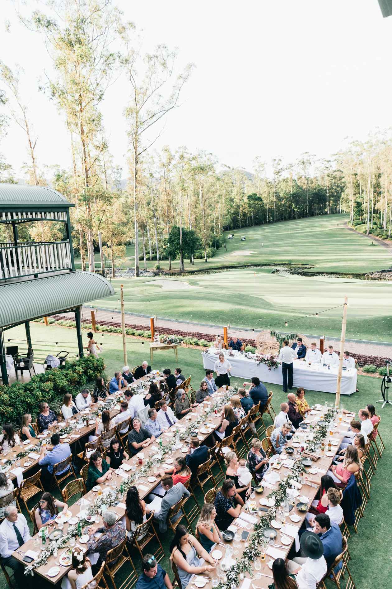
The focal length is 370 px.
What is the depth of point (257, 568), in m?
5.293
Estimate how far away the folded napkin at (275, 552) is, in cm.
544.9
